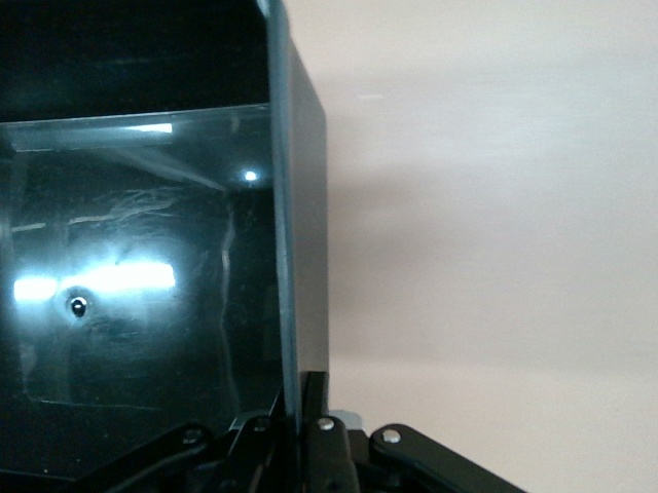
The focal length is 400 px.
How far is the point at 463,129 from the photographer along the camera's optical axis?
35.0cm

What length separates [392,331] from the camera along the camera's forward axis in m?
0.400

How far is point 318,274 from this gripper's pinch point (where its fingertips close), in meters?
0.049

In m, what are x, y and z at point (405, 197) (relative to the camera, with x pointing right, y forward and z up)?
(0.069, 0.371, 0.047)

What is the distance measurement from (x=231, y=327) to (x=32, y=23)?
173 millimetres

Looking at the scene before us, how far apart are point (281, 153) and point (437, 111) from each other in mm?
279

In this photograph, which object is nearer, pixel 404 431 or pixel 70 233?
pixel 404 431

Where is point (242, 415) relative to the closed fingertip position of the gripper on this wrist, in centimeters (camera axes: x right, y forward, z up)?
(-4.5, 8.3, -4.5)

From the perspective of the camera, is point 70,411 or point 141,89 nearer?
point 141,89

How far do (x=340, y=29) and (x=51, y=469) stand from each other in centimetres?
40.4

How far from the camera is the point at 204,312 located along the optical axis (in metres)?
0.247

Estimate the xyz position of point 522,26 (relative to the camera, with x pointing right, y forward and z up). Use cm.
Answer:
(15.7, 32.4, 18.3)

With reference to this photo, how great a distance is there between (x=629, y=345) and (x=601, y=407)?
0.066m

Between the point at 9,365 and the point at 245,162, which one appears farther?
the point at 9,365

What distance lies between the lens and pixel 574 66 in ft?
1.058

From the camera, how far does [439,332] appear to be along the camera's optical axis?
0.390 m

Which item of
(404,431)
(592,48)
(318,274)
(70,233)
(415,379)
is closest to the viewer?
(404,431)

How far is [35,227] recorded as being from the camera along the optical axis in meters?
0.256

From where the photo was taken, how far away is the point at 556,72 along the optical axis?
0.326 metres

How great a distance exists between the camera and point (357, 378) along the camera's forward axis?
418mm

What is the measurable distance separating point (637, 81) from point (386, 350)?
1.042 ft

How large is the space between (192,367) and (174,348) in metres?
0.017

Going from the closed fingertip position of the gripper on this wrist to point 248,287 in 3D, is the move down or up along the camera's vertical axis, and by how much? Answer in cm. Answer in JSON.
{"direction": "up", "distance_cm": 3.6}

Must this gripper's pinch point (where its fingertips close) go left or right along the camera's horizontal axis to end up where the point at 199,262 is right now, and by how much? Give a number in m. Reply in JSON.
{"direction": "left", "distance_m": 0.070}

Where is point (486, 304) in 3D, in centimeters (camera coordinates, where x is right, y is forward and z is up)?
(14.7, 37.5, -5.3)

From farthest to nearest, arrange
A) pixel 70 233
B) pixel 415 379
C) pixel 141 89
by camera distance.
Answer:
pixel 415 379, pixel 70 233, pixel 141 89

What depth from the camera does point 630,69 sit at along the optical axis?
31.5 cm
